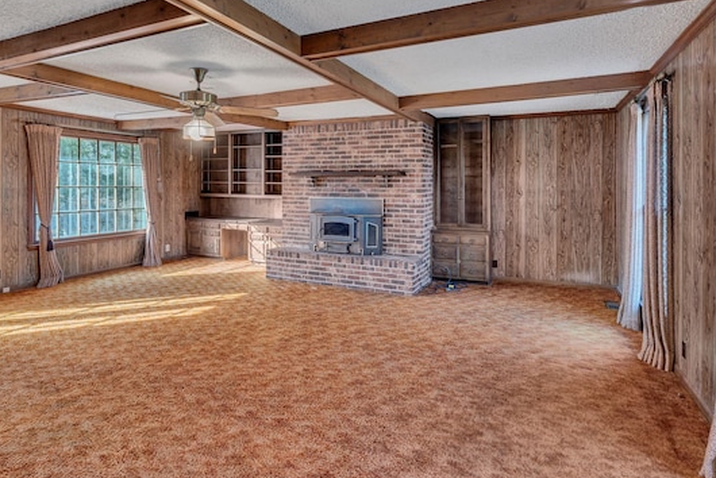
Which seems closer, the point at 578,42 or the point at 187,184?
the point at 578,42

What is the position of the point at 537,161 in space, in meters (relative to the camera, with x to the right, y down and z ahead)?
(2.55, -1.11, 6.56)

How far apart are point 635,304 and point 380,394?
9.80 feet

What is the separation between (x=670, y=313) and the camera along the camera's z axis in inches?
140

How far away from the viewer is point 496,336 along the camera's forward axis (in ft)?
14.4

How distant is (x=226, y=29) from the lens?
2.62 metres

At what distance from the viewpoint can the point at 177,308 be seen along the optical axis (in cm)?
529

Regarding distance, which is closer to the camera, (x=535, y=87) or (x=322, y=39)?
(x=322, y=39)

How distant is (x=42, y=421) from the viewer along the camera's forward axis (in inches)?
108

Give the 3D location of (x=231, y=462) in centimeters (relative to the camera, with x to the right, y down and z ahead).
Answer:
(-65, 115, 238)

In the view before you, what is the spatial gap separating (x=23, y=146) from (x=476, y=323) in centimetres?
634

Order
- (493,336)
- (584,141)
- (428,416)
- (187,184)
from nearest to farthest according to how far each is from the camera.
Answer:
(428,416) → (493,336) → (584,141) → (187,184)

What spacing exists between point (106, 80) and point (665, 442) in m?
5.30

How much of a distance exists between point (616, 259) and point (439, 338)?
3.37 meters

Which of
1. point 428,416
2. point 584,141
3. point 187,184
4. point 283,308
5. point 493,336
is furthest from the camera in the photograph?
point 187,184

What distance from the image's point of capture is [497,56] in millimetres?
3630

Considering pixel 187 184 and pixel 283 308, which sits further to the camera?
pixel 187 184

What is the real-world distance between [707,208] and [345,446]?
2.54 m

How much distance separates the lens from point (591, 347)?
4.10 meters

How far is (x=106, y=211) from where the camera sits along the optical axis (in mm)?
7526

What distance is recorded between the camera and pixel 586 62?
3.89m

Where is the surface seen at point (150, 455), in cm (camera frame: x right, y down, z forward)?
(-109, 113, 242)

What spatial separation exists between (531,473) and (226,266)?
6.52 meters
